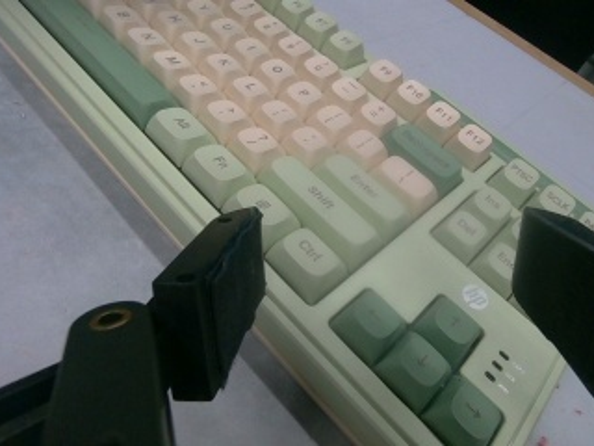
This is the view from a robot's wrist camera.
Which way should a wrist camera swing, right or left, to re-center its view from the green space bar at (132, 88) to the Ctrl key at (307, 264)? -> Right.
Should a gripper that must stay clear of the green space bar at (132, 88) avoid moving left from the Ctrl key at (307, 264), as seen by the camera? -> Yes.
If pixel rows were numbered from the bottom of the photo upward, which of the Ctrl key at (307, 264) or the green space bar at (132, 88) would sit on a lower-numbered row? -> The Ctrl key.
